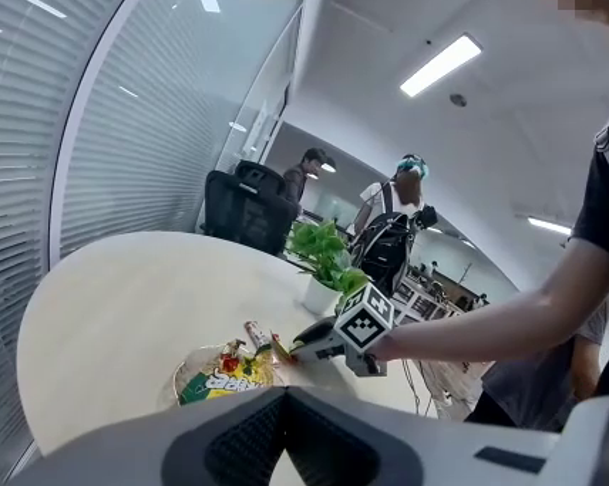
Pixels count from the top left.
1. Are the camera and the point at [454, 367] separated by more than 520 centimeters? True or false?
False.
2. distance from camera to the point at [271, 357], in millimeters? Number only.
326
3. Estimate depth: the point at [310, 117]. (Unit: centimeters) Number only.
341.3
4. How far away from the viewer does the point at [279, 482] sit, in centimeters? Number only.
14.8
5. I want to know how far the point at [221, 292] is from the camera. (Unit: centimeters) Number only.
50.0
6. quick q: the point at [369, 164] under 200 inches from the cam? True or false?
True.
